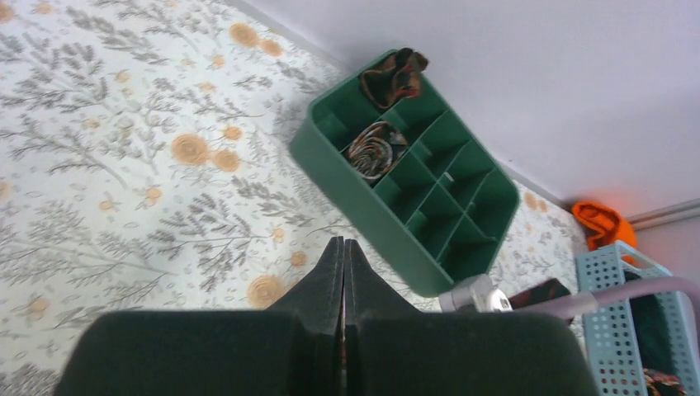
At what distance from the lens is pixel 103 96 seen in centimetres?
37.0

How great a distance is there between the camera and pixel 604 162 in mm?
681

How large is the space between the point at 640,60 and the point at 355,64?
41.0cm

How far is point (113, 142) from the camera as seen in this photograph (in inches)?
14.14

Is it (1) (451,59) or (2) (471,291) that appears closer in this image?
(2) (471,291)

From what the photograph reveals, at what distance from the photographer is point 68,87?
356 millimetres

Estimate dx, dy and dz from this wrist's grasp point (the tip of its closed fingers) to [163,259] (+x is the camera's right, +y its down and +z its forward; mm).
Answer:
(-182, 38, 196)

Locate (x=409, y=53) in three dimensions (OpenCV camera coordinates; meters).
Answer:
(0.079, -0.202, 0.480)

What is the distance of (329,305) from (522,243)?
2.166 ft

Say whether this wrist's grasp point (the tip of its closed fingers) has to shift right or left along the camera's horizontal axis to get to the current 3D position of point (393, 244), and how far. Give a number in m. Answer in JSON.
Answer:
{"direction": "right", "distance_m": 0.054}

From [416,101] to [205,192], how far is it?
342 millimetres

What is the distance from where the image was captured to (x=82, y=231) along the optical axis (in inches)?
12.56

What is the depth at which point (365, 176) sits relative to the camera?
1.389 ft

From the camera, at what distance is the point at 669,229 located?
77.2 centimetres

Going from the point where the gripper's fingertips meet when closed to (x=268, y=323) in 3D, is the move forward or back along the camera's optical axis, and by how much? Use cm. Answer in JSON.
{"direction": "back", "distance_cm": 11.6}

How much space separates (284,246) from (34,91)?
28.7 cm

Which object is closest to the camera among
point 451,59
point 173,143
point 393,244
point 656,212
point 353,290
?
point 353,290

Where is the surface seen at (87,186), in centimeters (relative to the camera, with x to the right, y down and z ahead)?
(-25.1, -1.5, 33.3)

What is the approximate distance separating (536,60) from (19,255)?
648mm

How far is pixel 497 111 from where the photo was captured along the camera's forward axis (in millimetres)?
622

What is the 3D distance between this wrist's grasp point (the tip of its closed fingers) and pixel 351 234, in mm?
320

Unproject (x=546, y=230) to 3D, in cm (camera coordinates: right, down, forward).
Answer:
(39.5, 5.8, 71.3)

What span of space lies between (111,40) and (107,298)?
0.286 meters

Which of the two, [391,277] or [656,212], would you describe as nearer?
[391,277]

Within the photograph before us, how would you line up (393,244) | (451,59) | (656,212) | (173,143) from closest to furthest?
1. (173,143)
2. (393,244)
3. (451,59)
4. (656,212)

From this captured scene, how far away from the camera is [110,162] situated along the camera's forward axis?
13.81 inches

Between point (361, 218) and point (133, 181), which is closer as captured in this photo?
point (133, 181)
